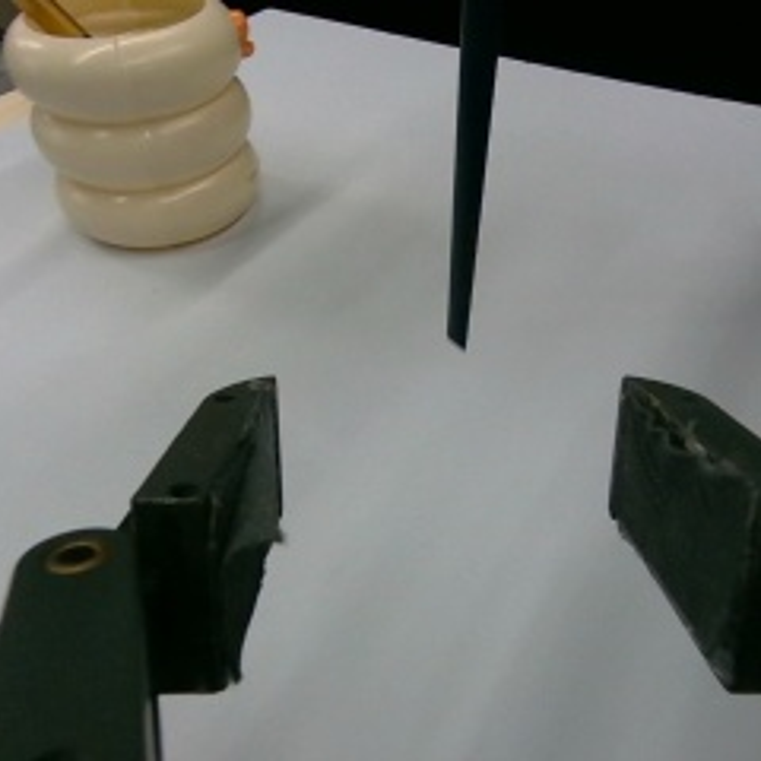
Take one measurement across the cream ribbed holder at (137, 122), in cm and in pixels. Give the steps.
Real span ≈ 9.9 cm
Edge pixels: (31, 136), (248, 105)
Apparent span = √((248 − 31)² + (136 − 105)²) = 219 px
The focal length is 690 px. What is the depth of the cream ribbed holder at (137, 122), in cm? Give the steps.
Distance from the camera = focal length × real span / apparent span = 690 × 9.9 / 219 = 31.2 cm
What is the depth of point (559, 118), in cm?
43.6
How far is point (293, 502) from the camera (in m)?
0.240
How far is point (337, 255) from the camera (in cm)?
34.3
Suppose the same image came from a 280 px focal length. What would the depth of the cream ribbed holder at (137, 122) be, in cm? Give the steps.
Distance from the camera = focal length × real span / apparent span = 280 × 9.9 / 219 = 12.7 cm
